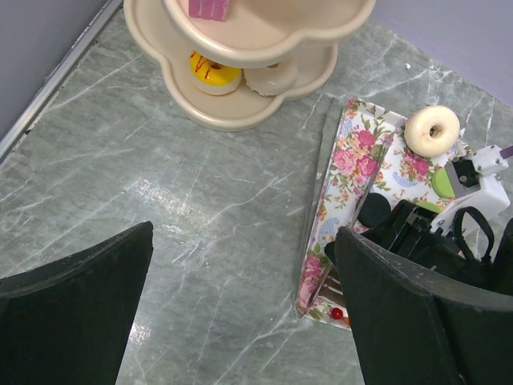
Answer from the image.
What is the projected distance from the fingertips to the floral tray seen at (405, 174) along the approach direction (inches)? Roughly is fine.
about 9 inches
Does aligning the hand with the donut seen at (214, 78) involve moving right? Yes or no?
no
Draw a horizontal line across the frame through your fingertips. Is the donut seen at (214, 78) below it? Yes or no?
no
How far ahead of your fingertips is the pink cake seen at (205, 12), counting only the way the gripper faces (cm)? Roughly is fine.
about 21 centimeters
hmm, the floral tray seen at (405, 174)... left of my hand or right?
right
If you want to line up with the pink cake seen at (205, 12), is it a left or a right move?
left
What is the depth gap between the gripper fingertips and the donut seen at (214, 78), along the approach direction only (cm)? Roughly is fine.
about 26 centimeters
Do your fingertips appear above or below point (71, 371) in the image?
above
